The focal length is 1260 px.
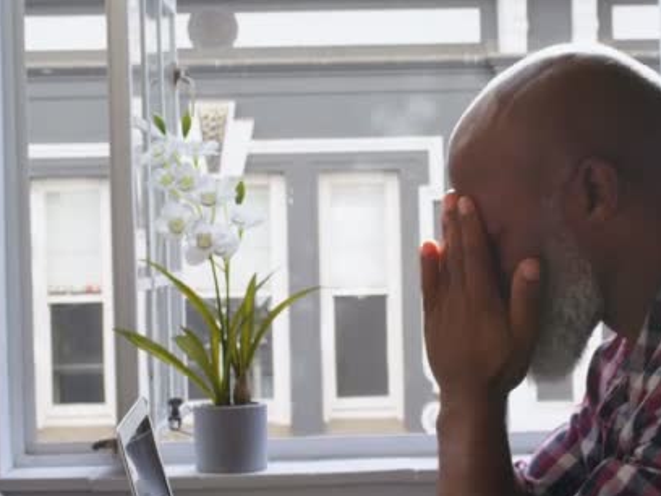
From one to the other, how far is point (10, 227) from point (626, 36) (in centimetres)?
432

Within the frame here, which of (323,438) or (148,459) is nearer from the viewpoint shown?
(148,459)

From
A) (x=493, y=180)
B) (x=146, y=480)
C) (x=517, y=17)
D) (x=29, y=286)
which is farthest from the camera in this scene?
(x=517, y=17)

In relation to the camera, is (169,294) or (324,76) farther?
(324,76)

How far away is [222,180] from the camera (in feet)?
7.68

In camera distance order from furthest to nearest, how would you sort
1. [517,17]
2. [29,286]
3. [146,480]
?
[517,17], [29,286], [146,480]

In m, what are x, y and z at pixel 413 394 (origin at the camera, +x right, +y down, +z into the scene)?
(0.44, 0.77, 6.62)

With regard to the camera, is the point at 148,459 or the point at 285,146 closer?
the point at 148,459

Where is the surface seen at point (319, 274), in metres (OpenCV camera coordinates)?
(-0.06, 0.14, 6.63)

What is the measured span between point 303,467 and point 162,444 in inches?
11.5

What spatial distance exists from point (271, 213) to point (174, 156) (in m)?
4.52

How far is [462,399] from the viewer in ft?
3.97

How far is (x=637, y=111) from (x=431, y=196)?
5426 millimetres

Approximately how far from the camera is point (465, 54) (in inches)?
242

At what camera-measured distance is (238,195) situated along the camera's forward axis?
2.38 meters

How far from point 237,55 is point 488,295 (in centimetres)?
512

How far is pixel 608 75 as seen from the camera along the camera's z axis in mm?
1045

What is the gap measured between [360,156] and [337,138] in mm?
238

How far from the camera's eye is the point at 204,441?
235 centimetres

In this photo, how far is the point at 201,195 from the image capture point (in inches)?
90.6

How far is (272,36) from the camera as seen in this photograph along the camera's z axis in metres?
5.69

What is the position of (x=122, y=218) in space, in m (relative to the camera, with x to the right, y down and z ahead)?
(-0.38, -0.06, 2.33)

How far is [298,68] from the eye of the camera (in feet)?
20.9
